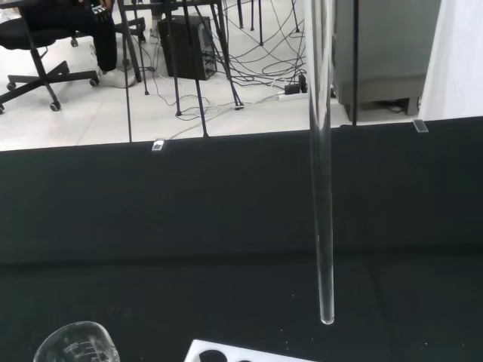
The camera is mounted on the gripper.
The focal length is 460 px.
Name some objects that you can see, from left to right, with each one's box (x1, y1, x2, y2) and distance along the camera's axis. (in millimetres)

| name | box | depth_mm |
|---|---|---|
| black office chair | [0, 0, 100, 115] | 2601 |
| black computer case | [158, 16, 217, 80] | 2980 |
| white power strip | [278, 92, 309, 102] | 2727 |
| gray metal cabinet | [333, 0, 441, 114] | 2111 |

